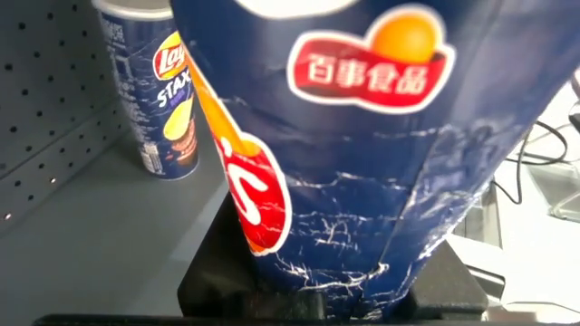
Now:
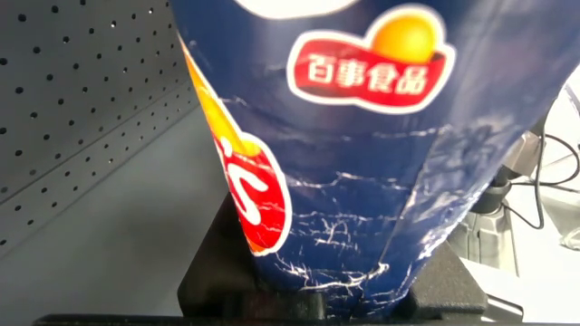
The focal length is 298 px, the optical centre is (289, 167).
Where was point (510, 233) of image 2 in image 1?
[495, 206]
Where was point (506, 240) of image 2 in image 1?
[490, 213]
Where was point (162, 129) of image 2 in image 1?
hidden
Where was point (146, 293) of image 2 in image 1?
[130, 281]
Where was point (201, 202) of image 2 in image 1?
[184, 188]
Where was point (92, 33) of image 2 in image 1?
[51, 18]
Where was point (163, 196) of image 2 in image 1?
[145, 184]
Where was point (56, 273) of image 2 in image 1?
[38, 265]
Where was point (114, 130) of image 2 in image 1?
[89, 120]
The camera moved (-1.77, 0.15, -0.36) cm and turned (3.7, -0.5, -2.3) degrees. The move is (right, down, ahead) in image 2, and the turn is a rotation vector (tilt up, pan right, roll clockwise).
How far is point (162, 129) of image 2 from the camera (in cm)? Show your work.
Match in image 1: hidden, so can't triangulate
Estimated depth ≈ 38.3 cm
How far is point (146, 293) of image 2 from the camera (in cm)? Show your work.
Match in image 1: (130, 281)
Lens distortion: small
Without the rotation = (130, 281) rotated by (-3.7, 0.5, 2.3) degrees = (124, 296)
Parallax in x = 124 - 146 = -22 px
Pixels from centre = 124 - 289 = -165 px
Depth = (focal length × move right - pixels from centre × move ahead) / parallax = (298 × (-1.77) - (-165) × (-0.36)) / (-22) = (-527.46 - 59.4) / (-22) = -586.86 / (-22) = 26.7 cm
